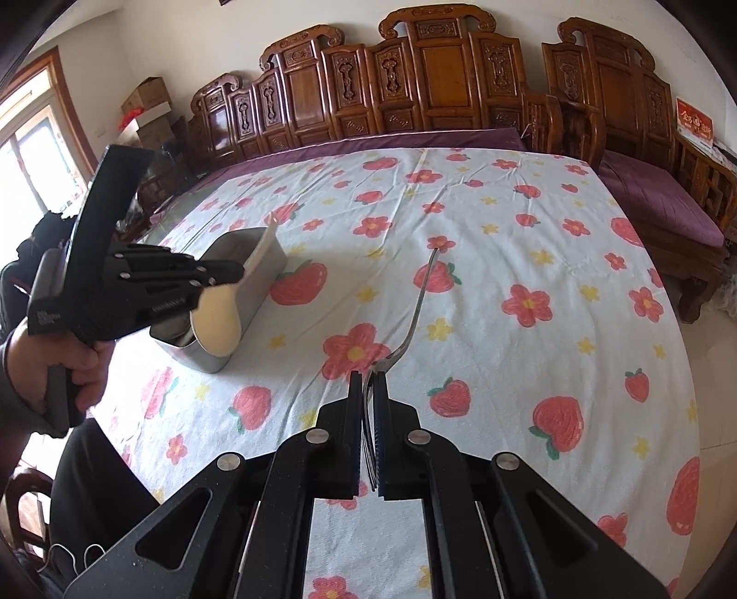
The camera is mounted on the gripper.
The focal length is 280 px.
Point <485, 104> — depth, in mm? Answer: 888 mm
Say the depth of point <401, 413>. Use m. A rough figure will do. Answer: 0.10 m
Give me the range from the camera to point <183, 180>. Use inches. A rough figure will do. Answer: 60 in
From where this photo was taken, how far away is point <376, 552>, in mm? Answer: 150 mm
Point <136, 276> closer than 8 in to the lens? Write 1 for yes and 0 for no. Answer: 1
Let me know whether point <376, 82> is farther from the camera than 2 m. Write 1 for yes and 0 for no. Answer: 0
